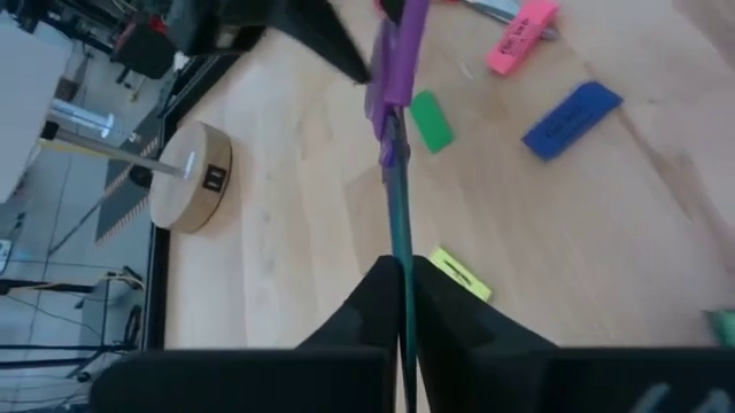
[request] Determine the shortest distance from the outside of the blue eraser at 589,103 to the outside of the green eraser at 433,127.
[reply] 2.0 inches
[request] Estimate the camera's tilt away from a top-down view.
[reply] 42°
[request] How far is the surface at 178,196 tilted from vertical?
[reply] 88°
